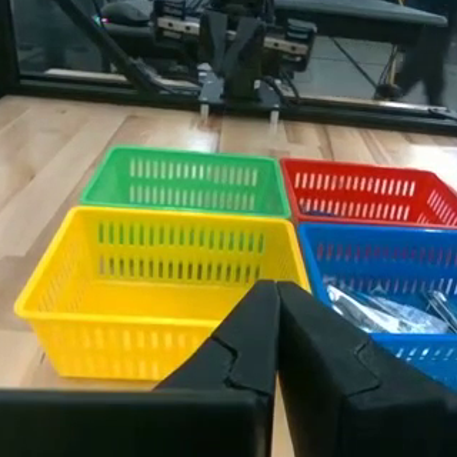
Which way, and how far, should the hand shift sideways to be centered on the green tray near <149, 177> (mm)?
Left 94 mm.
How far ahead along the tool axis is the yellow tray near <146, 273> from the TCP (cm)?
About 20.4 cm.
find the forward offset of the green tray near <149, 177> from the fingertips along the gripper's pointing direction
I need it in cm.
About 31.6 cm.
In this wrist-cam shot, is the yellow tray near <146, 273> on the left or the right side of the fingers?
Left.
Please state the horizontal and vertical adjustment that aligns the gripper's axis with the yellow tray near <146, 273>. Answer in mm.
Left 78 mm, then down 99 mm.
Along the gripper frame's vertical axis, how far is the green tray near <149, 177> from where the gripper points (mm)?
Down 58 mm.
